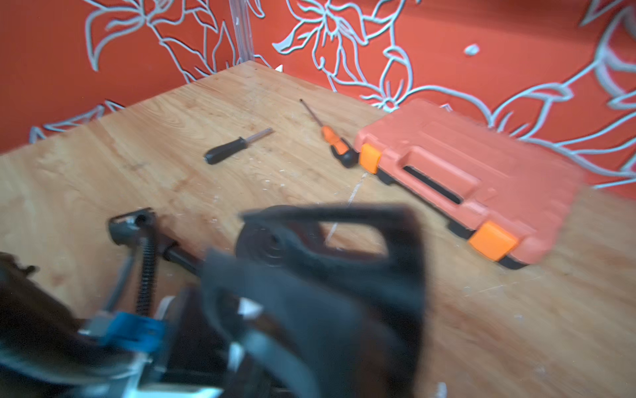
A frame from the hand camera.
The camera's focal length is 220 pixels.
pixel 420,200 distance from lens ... 0.35 m
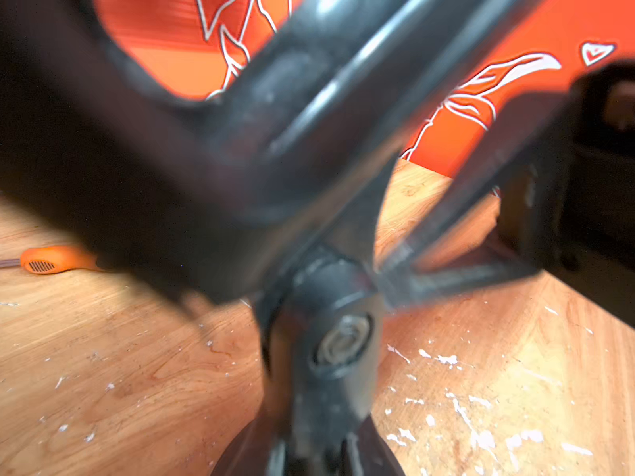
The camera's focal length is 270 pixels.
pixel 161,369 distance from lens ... 0.19 m
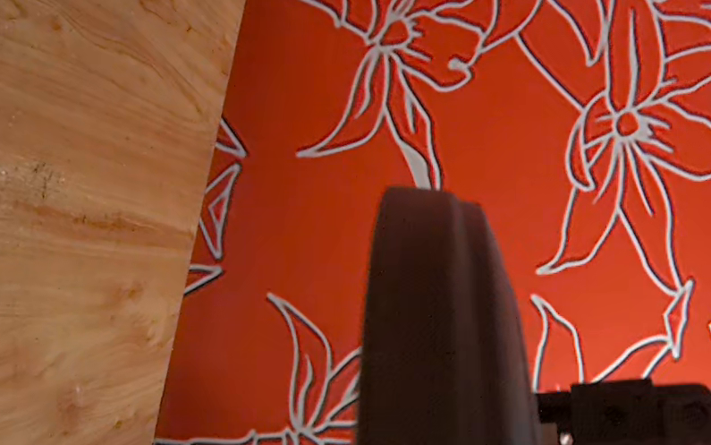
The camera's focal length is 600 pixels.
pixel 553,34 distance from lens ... 0.72 m
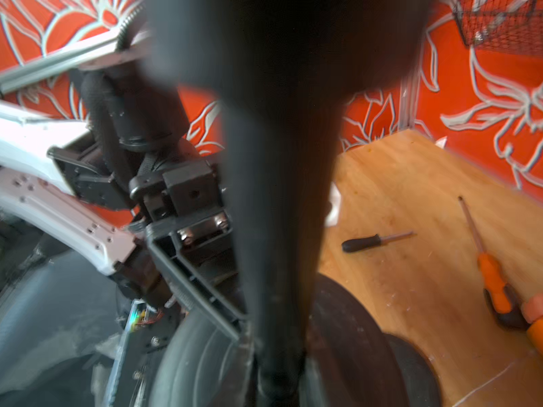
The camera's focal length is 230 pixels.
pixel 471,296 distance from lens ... 0.35 m
